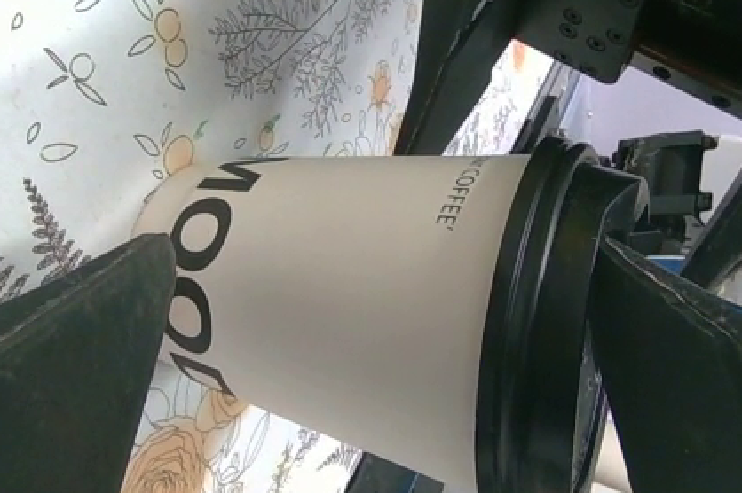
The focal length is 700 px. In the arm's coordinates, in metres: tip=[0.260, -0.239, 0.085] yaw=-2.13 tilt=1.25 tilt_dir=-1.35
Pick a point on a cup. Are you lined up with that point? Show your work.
Cup: at (386, 302)
Going straight down, the gripper lands at: (236, 233)
Offset right in the picture ≈ 0.004 m
Offset up in the picture ≈ -0.013 m
Picture right, in the arm's axes = (cos(yaw), sin(yaw)) = (cos(-2.13), sin(-2.13)) = (-0.531, -0.848)
Picture up, in the arm's axes = (-sin(yaw), cos(yaw)) = (0.848, -0.531)
Move = offset right × picture right + offset up × picture up = 0.004 × (-0.531, -0.848) + (-0.013) × (0.848, -0.531) = (-0.013, 0.004) m
New position = tip + move = (0.260, -0.239) + (-0.013, 0.004) = (0.247, -0.235) m
Length of the move = √((-0.013)² + 0.004²) = 0.014 m
Lined up (within 0.02 m)? 0.014 < 0.02, so yes
